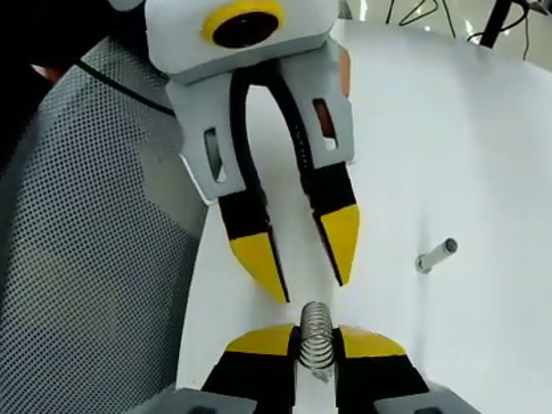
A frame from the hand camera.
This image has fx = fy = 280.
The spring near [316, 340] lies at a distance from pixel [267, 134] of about 23.1 cm.
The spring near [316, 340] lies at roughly 11.1 cm from the camera.
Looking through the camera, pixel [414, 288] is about 20.9 cm away.
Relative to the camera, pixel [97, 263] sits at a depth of 19.2 cm.
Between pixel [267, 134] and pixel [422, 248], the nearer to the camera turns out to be pixel [422, 248].
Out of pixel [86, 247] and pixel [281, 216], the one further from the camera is pixel [281, 216].
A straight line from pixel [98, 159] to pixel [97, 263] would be 8.2 cm long.
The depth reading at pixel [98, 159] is 19.1 cm.
